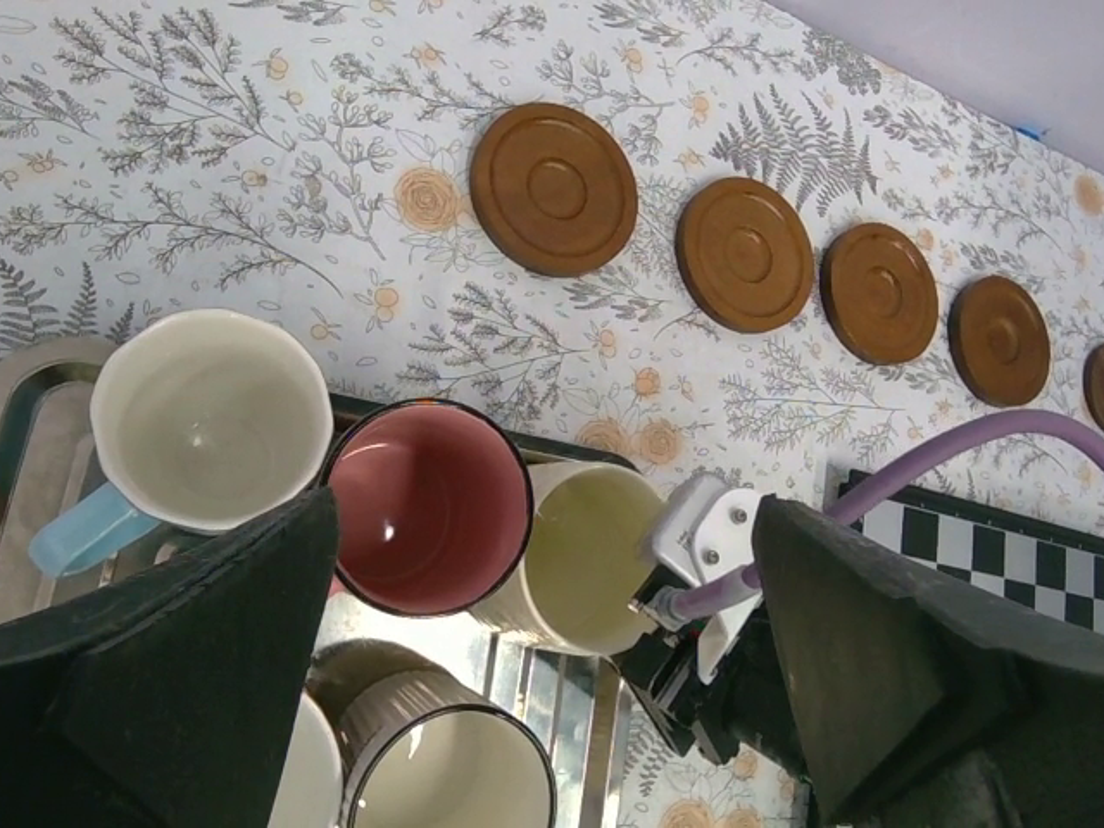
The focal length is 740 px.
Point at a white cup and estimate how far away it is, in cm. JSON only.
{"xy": [561, 604], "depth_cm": 36.4}
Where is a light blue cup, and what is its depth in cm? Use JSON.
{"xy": [211, 395], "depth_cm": 30.5}
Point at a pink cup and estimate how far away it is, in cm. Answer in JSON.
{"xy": [423, 473], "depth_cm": 40.3}
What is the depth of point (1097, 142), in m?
0.676
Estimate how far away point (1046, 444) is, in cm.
62.6
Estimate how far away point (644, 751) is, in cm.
44.4
